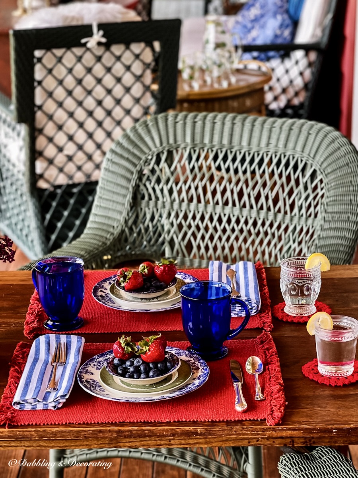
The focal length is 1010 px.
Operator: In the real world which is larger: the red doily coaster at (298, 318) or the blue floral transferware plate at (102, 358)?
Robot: the blue floral transferware plate
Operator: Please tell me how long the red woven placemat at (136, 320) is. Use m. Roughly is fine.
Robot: around 0.5 m
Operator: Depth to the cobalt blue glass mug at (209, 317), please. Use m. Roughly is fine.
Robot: around 1.8 m
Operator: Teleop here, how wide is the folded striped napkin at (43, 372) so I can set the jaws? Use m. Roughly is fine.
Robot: around 0.1 m
